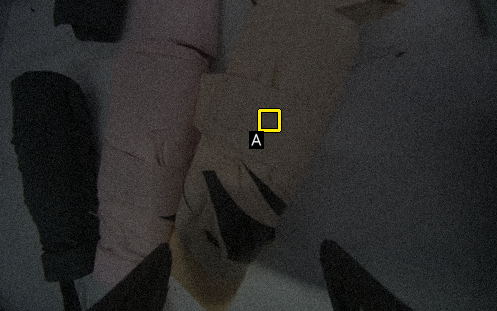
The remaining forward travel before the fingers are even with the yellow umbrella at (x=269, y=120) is 12 millimetres.
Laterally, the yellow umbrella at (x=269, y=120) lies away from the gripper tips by 10 millimetres to the right.
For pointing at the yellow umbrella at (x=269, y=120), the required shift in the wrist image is up.
